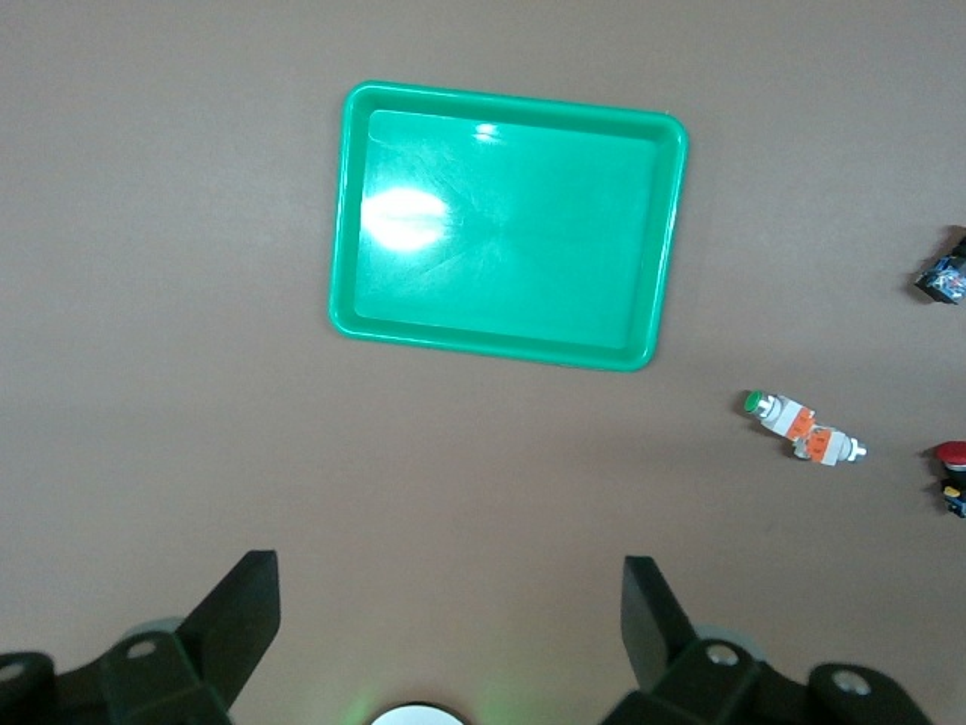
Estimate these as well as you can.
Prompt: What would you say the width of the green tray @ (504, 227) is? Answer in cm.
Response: Roughly 33.4 cm

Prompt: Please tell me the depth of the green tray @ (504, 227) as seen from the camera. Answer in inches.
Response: Roughly 23.8 in

